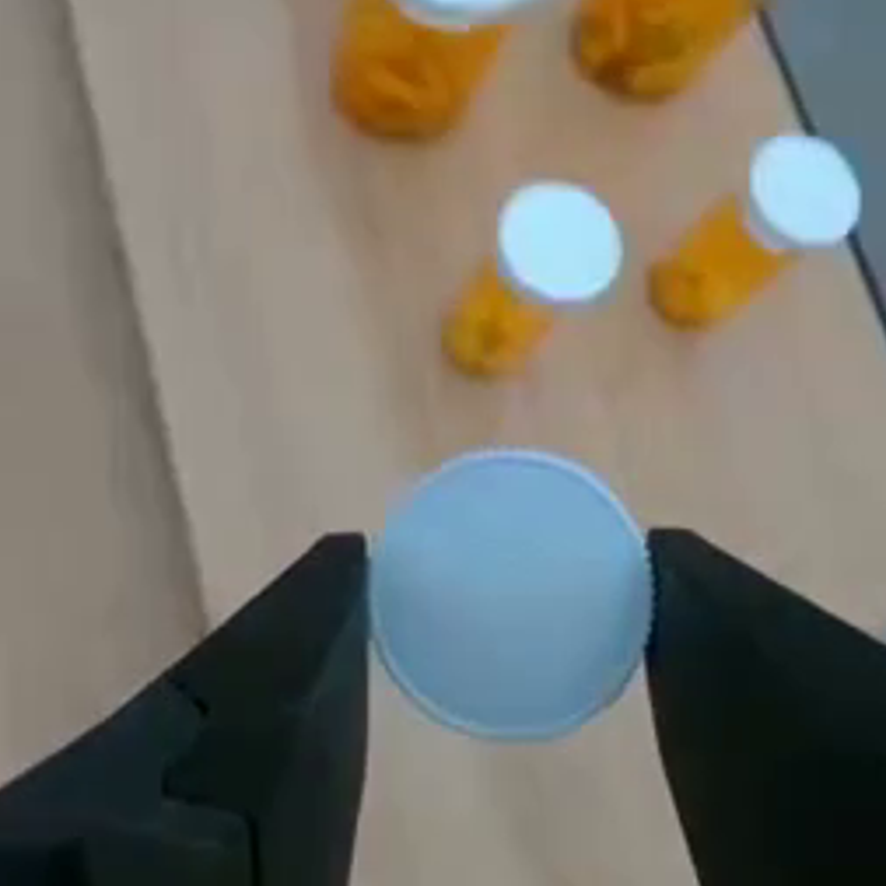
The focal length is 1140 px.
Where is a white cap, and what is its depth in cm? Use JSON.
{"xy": [506, 551], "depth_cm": 10.4}
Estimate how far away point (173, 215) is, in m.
0.284
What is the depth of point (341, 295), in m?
0.286
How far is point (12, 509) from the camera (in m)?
0.300
